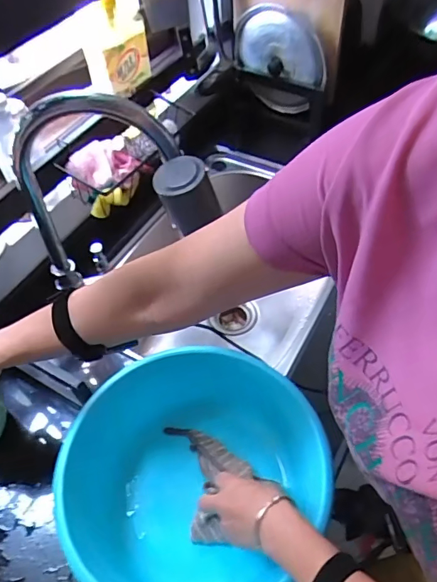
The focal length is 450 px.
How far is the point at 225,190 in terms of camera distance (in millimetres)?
1049

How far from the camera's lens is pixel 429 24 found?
106.4cm

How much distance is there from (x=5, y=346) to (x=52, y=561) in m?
0.298

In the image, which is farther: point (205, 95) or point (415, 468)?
point (205, 95)

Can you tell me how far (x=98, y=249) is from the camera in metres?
0.696

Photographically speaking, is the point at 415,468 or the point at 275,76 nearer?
the point at 415,468

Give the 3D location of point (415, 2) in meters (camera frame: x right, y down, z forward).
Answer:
(0.508, -0.740, 1.183)

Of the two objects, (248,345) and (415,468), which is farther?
(248,345)

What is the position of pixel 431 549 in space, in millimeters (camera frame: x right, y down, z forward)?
(139, 169, 279)

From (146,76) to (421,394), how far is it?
0.751 m

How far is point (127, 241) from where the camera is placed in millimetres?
895

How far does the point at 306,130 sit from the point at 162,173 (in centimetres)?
62.8

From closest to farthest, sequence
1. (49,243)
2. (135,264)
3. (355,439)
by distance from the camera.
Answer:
1. (355,439)
2. (135,264)
3. (49,243)

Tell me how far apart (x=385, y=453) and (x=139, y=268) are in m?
0.261

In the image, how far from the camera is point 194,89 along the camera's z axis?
0.993 m

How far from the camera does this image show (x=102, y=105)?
19.69 inches

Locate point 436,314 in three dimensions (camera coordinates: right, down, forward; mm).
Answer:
(133, 15, 269)

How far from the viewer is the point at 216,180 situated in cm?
103.0

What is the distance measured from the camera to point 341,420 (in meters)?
0.360

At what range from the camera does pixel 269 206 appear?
0.332 m

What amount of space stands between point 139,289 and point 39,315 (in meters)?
0.126

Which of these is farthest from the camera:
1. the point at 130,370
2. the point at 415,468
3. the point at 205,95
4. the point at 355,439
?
the point at 205,95

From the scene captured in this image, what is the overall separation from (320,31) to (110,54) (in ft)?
1.378
